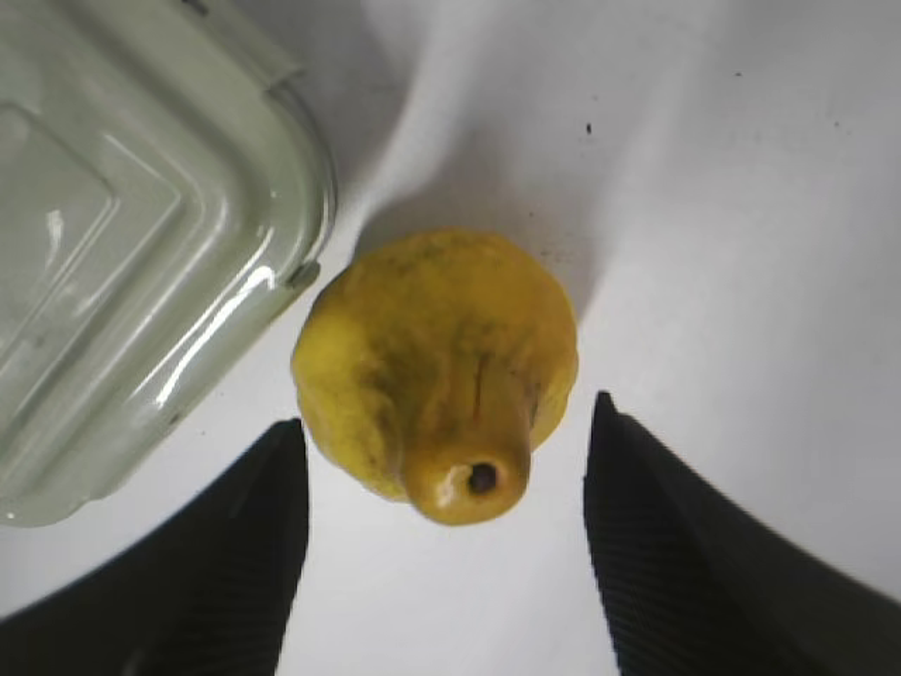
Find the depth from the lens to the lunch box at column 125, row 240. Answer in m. 0.144
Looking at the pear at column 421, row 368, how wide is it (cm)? 6.6
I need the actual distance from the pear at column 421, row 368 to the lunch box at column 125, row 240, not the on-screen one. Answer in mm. 67
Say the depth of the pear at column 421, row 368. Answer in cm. 14.3
